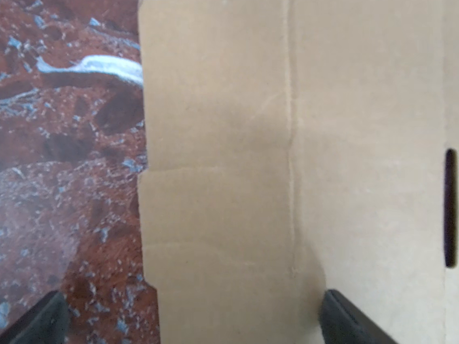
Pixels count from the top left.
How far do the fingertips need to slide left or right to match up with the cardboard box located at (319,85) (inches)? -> Around 1.7 inches to the right.
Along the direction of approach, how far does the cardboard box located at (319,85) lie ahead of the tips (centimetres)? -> 3.2 centimetres from the fingertips.
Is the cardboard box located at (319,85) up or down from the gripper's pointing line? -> It's up in the gripper's frame.
